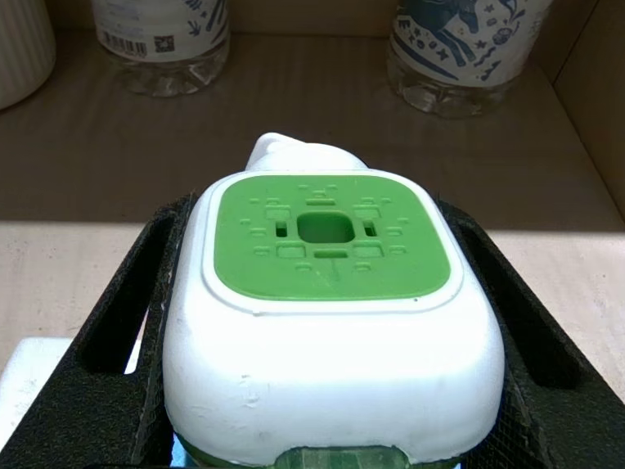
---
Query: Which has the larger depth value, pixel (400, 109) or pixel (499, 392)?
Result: pixel (400, 109)
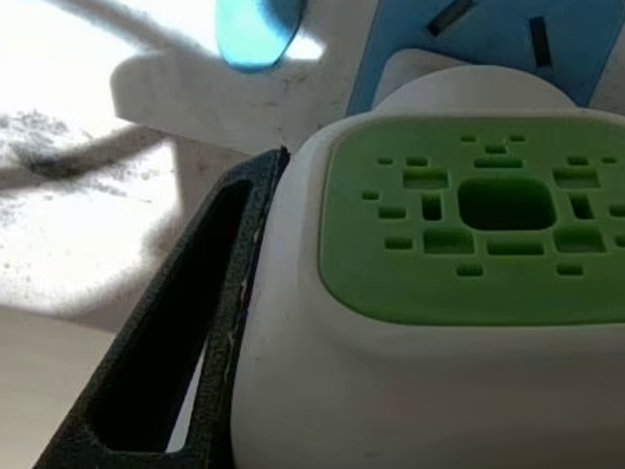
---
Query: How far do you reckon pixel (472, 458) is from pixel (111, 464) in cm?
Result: 3.0
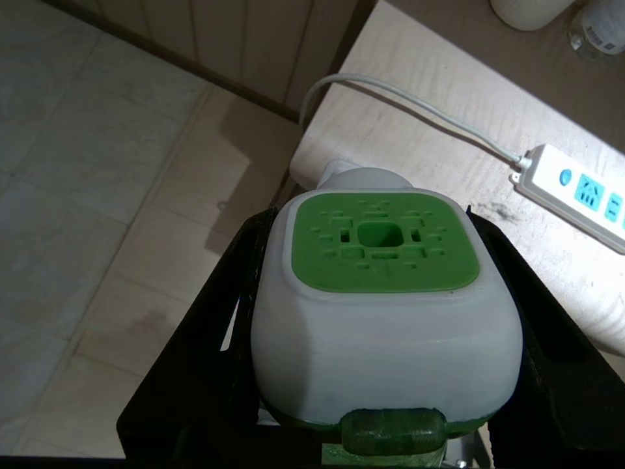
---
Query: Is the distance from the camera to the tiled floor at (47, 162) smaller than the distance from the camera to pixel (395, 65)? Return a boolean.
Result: False
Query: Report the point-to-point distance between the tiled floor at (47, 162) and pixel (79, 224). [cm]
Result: 17.4
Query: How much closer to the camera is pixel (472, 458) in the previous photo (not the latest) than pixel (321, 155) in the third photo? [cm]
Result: 34.3
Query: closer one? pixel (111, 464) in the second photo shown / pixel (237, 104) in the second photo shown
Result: pixel (111, 464) in the second photo shown
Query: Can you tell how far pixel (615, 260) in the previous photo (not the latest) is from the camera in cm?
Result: 7.8
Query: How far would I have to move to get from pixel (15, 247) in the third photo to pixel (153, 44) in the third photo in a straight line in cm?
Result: 60.4
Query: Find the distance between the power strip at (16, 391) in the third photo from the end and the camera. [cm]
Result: 14.8
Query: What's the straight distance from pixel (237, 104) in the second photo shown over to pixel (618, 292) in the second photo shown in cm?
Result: 8.5
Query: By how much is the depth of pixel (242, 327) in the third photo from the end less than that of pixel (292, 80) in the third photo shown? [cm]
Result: 91.0
